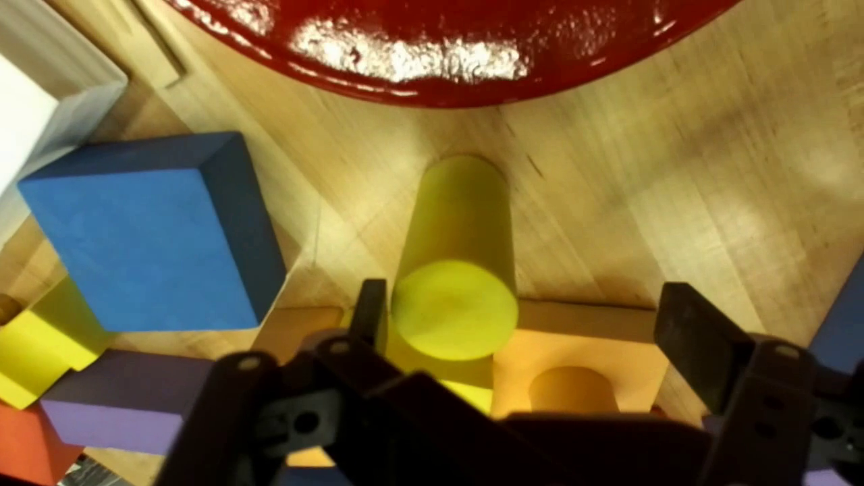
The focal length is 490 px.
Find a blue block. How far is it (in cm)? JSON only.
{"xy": [155, 249], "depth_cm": 19.2}
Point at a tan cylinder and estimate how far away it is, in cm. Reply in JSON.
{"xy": [570, 392], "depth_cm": 21.4}
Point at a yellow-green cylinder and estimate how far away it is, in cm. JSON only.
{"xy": [455, 311], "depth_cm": 14.4}
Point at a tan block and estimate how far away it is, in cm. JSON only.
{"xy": [637, 357], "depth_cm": 21.5}
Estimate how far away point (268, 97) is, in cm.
19.3
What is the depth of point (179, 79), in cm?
19.3
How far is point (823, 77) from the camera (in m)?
0.170
